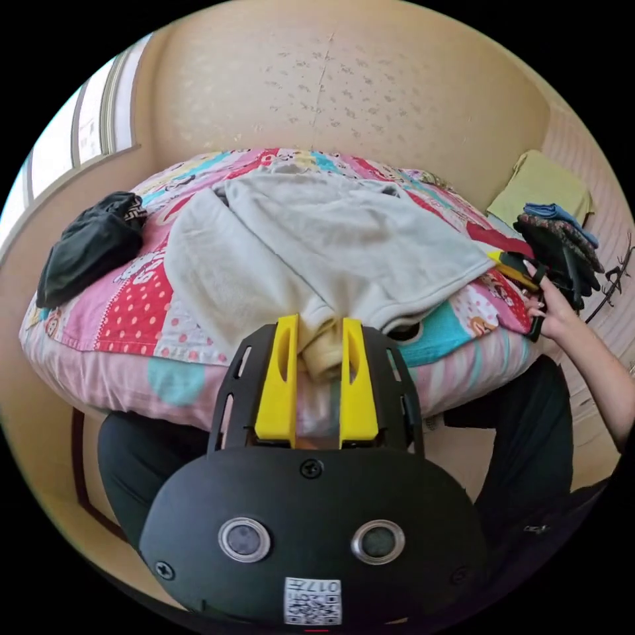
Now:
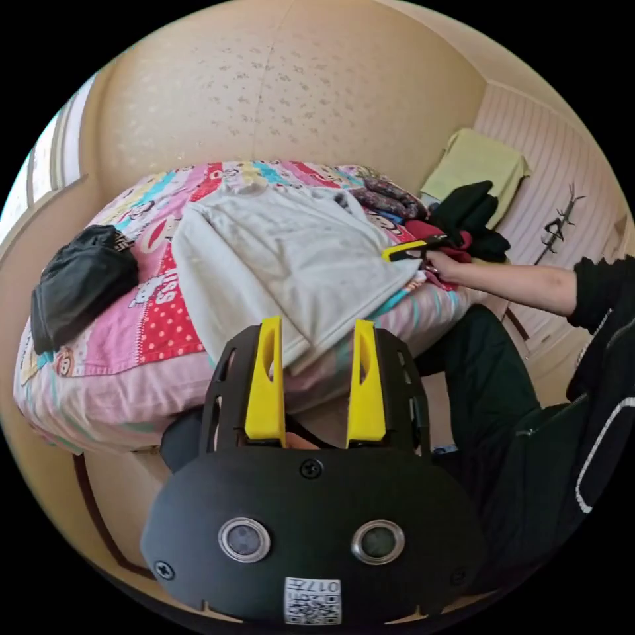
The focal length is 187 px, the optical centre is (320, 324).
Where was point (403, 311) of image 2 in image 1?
[456, 359]
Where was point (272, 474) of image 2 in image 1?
on the gripper
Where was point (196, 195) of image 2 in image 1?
[236, 173]
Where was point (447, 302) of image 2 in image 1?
[512, 352]
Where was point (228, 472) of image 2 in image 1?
on the gripper
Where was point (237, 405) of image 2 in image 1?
on the gripper
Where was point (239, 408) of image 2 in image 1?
on the gripper
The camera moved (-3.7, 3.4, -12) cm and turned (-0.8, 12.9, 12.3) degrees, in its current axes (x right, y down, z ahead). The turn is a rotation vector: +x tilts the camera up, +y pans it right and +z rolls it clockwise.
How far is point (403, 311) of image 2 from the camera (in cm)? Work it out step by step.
Match in image 1: (456, 359)
Lens distortion: too large to triangulate
Depth: about 34.3 cm
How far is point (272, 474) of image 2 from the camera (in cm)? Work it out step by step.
Match in image 1: it moves with the camera, so can't triangulate
Depth: about 4.3 cm
